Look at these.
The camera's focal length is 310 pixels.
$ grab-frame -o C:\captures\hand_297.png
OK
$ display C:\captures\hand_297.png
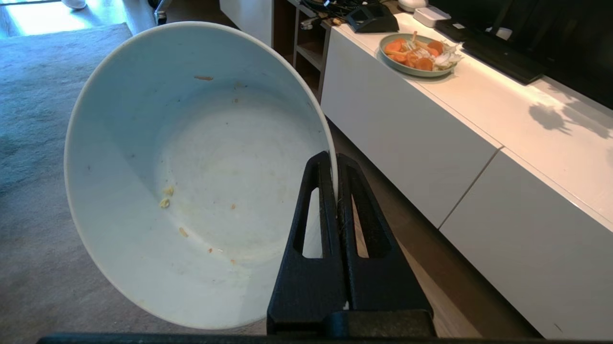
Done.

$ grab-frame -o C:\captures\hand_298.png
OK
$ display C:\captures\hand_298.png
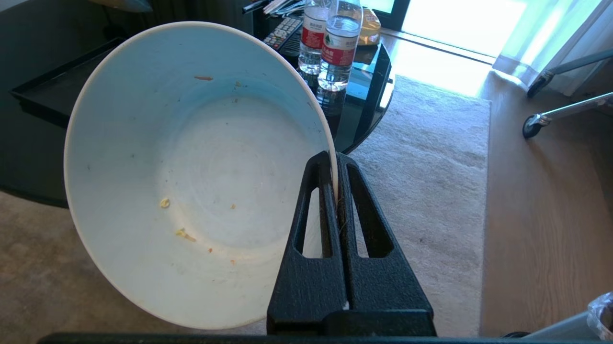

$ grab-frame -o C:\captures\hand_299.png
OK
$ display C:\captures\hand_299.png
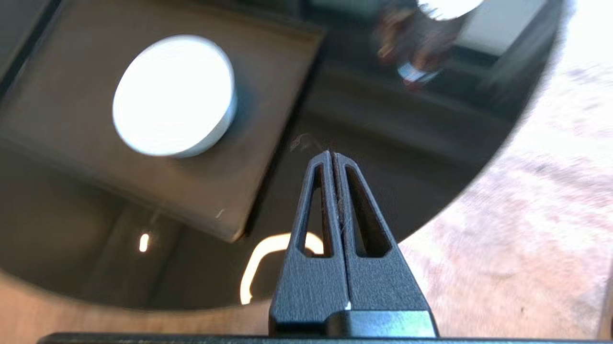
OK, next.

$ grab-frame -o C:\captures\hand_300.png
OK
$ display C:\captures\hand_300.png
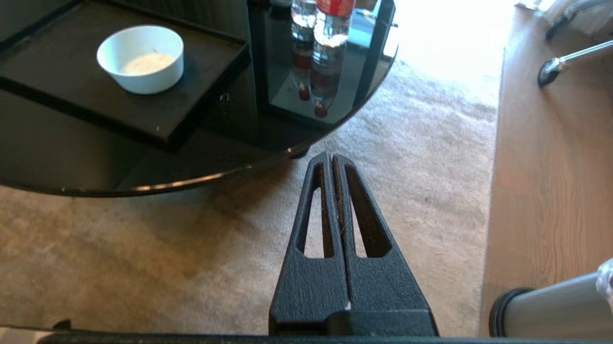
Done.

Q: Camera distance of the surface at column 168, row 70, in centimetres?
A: It's about 45.1cm away.
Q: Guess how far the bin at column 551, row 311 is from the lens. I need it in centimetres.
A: About 58.9cm from the camera.
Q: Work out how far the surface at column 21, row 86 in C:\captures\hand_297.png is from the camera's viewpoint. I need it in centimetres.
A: It's roughly 124.0cm from the lens.
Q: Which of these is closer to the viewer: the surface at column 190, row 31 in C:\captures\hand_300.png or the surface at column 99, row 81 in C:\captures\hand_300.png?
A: The nearer one is the surface at column 99, row 81 in C:\captures\hand_300.png.
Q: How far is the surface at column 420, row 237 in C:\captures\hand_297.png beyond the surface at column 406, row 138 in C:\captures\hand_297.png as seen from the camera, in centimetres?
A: Depth difference is 12.2cm.
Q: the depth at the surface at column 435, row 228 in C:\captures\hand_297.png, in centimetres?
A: Roughly 95.2cm.
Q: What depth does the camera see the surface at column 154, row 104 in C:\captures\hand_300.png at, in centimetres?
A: That's 45.3cm.
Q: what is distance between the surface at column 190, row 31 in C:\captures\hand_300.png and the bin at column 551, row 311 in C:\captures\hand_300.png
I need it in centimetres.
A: Approximately 86.1cm.
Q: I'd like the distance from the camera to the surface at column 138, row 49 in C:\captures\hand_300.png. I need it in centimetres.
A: The camera is 49.9cm from the surface at column 138, row 49 in C:\captures\hand_300.png.
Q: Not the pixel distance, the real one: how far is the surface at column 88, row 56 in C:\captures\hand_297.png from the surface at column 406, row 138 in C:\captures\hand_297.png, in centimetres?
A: It's about 148.0cm.
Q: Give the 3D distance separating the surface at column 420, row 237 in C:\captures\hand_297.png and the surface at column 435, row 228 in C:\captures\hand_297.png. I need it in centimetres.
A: roughly 6.3cm
